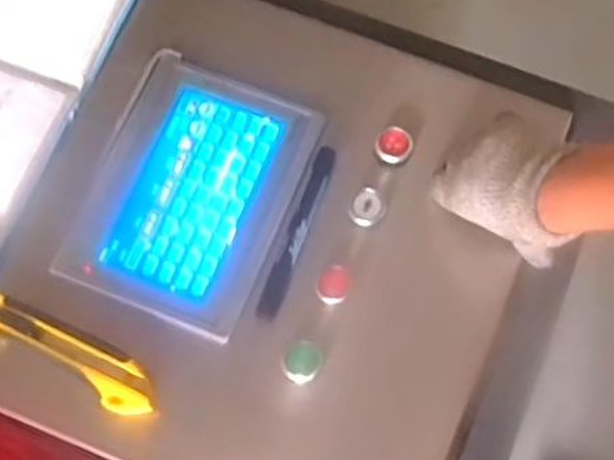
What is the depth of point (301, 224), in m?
0.550
